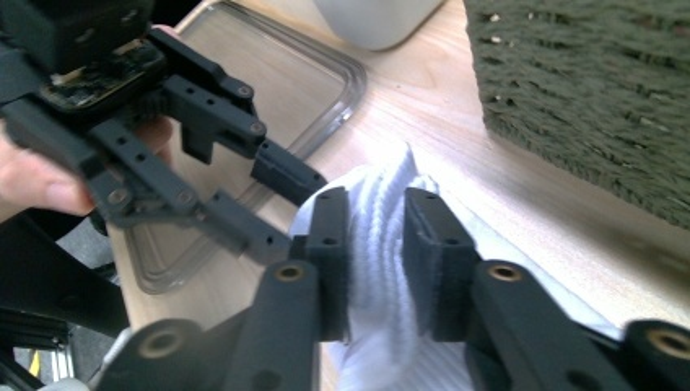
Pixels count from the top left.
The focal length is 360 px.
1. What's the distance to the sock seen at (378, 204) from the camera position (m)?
Depth: 0.099 m.
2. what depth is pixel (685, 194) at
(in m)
The depth is 0.113 m.
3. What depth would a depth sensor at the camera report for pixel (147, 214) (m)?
Maybe 0.134 m.
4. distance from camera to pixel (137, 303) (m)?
0.230 m from the camera.
